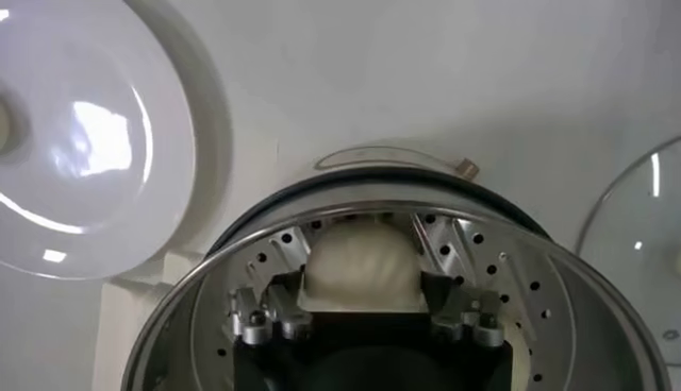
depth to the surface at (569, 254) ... 15.6 centimeters.
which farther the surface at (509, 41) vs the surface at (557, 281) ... The surface at (509, 41).
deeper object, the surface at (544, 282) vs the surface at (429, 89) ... The surface at (429, 89).
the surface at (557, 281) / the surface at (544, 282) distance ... 0.8 centimeters.
